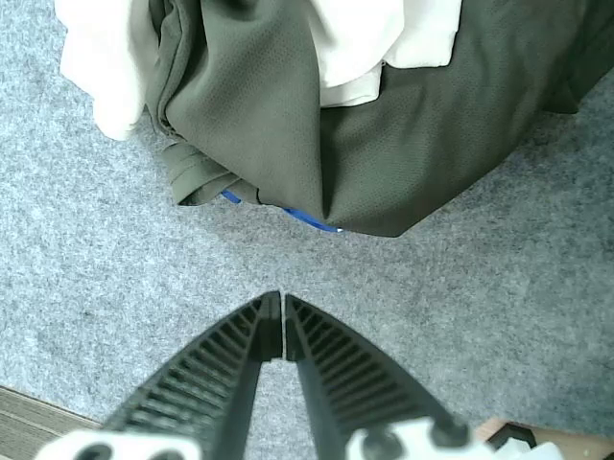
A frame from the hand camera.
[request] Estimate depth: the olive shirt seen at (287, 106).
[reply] I'd say 16.9 cm.
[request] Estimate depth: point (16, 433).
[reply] I'd say 123.9 cm.
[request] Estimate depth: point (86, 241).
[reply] I'd say 29.9 cm.
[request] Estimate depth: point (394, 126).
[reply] I'd say 18.3 cm.
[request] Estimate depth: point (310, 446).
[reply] I'd say 27.6 cm.
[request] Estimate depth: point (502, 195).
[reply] I'd say 23.3 cm.
